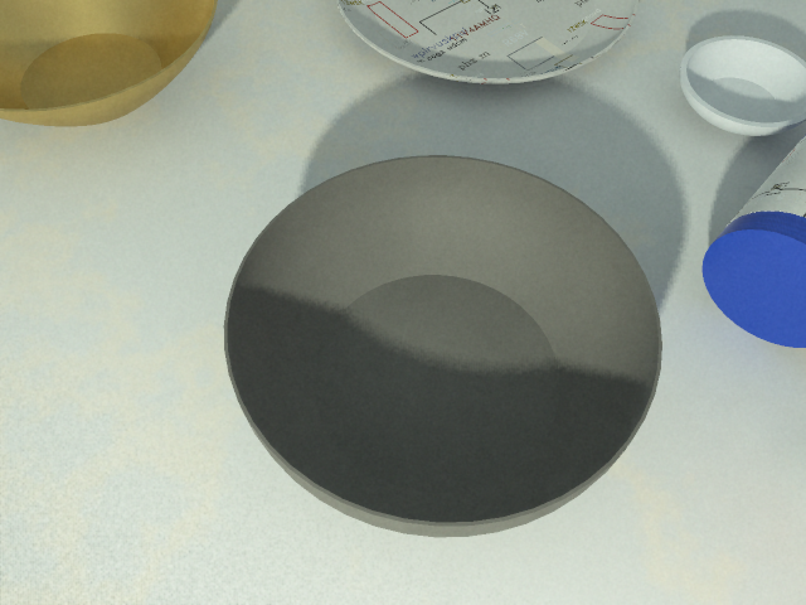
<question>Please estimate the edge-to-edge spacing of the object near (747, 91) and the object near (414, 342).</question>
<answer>14.3cm</answer>
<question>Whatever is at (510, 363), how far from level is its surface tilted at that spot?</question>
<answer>0°</answer>
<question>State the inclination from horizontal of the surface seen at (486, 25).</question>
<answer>0°</answer>
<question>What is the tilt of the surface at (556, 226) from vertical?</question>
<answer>16°</answer>
